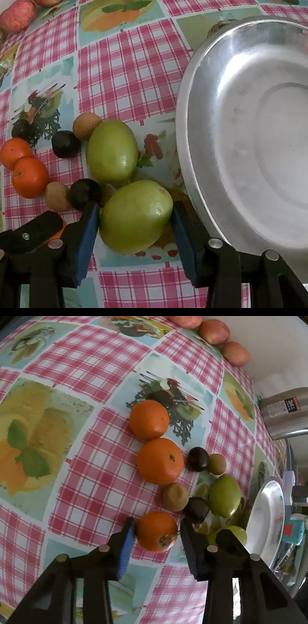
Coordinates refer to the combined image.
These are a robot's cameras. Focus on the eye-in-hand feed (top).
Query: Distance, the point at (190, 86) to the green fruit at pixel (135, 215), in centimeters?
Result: 9.3 cm
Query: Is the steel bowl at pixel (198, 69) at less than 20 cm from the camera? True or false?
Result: true
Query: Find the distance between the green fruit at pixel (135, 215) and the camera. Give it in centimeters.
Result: 10.5 cm
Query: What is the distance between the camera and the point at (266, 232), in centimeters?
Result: 12.4 cm
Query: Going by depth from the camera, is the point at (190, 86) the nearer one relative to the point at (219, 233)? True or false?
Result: false
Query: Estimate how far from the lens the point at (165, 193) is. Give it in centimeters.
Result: 11.6 cm
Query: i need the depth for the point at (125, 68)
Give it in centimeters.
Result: 18.5 cm
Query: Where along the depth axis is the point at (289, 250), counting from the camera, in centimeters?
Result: 11.3 cm
